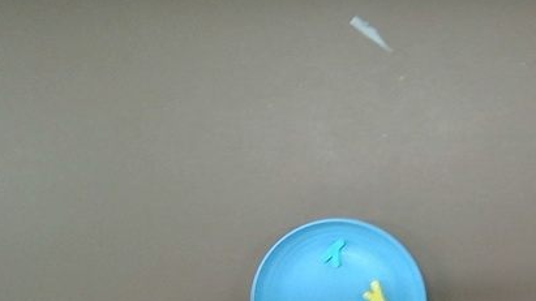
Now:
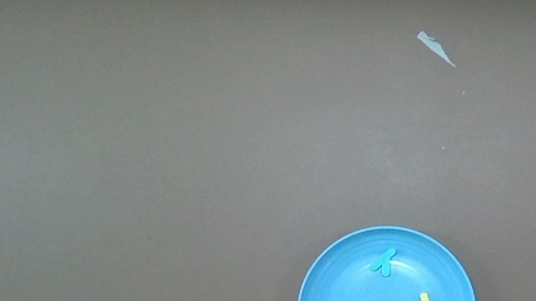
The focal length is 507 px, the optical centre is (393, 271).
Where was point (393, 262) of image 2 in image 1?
[342, 253]
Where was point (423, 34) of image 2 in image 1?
[356, 20]
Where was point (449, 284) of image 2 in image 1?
[398, 271]
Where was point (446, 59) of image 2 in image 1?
[382, 44]
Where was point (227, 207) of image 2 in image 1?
[175, 208]
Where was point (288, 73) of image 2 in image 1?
[224, 69]
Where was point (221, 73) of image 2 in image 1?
[156, 73]
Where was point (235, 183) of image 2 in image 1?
[181, 183]
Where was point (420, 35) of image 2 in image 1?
[354, 21]
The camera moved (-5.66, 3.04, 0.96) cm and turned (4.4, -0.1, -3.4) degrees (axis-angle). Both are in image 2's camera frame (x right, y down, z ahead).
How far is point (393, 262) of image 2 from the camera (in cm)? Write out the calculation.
Match in image 1: (342, 253)
Lens distortion: small
With the camera's turn undone = (342, 253) rotated by (-4.4, 0.1, 3.4) degrees = (343, 289)
Parallax in x = 343 - 393 = -50 px
Pixels from centre = 343 - 393 = -50 px
Depth = (focal length * move right - pixels from centre * move ahead) / parallax = (507 * (-5.66) - (-50) * 0.96) / (-50) = (-2869.62 - (-48)) / (-50) = -2821.62 / (-50) = 56.4 cm
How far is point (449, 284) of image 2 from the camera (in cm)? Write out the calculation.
Match in image 1: (398, 271)
Lens distortion: small
With the camera's turn undone = (398, 271) rotated by (-4.4, 0.1, 3.4) degrees = (398, 310)
Parallax in x = 398 - 449 = -51 px
Pixels from centre = 398 - 393 = 5 px
Depth = (focal length * move right - pixels from centre * move ahead) / parallax = (507 * (-5.66) - 5 * 0.96) / (-51) = (-2869.62 - 4.8) / (-51) = -2874.42 / (-51) = 56.4 cm
